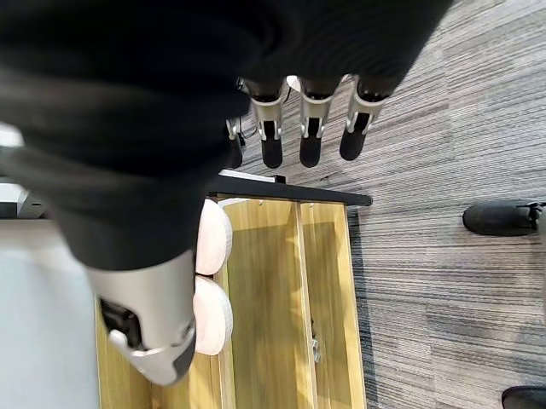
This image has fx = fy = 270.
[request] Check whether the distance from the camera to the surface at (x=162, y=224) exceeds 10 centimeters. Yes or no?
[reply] no
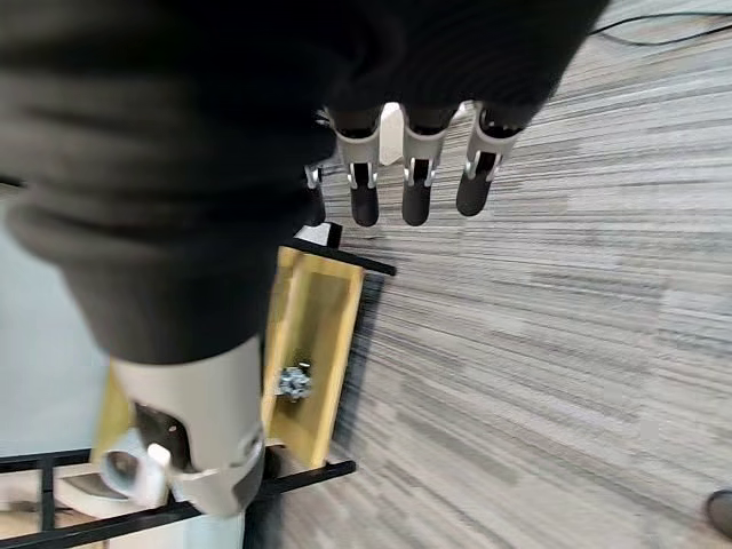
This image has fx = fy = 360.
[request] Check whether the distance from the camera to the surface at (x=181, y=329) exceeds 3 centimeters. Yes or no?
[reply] yes
